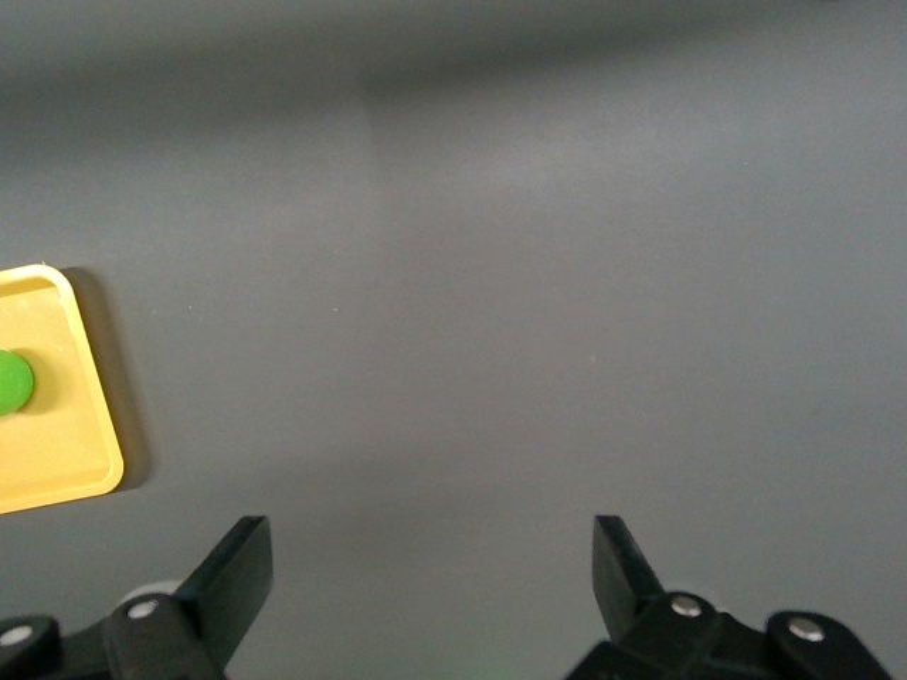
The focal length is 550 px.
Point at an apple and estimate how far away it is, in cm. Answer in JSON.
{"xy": [12, 383], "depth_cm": 59.1}
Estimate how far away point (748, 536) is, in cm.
63.1
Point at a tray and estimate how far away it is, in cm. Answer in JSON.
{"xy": [57, 425], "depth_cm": 64.1}
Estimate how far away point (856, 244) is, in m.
0.584
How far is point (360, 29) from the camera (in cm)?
57.1
